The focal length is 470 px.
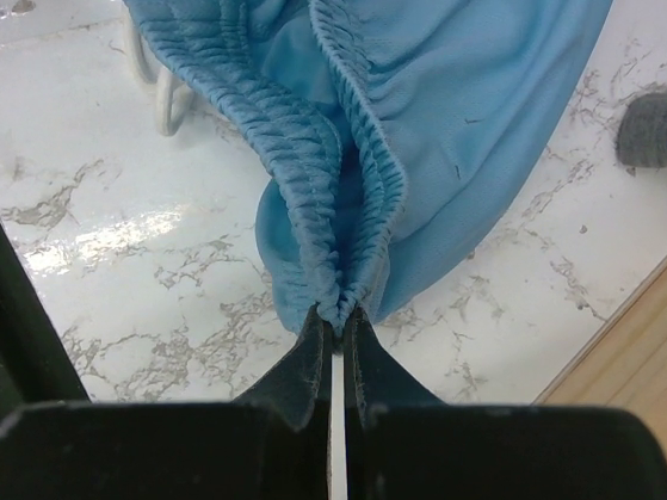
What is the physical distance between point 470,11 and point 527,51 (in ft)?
0.123

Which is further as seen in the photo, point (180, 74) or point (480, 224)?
point (480, 224)

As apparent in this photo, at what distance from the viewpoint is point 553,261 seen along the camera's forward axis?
0.971 ft

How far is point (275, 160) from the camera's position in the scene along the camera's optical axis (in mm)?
163

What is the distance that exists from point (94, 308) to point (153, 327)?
0.099 ft

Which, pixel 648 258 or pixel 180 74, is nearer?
pixel 180 74

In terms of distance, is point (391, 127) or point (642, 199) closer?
point (391, 127)

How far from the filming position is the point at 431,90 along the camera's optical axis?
0.241m

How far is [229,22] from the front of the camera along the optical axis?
197 mm

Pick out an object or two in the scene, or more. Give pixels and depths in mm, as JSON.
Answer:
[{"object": "elastic waistband", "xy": [289, 148], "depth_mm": 168}]

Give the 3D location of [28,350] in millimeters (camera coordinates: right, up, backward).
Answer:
(-157, -52, -241)

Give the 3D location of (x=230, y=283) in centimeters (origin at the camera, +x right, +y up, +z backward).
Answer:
(-5.5, -1.8, -25.2)

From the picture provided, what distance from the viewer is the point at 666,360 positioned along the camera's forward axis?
0.274 m

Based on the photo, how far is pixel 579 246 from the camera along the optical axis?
0.297 metres

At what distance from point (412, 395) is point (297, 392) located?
0.020 meters

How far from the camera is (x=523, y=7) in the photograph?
0.786 feet

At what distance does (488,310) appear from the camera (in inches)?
11.58

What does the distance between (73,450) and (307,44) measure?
206 mm
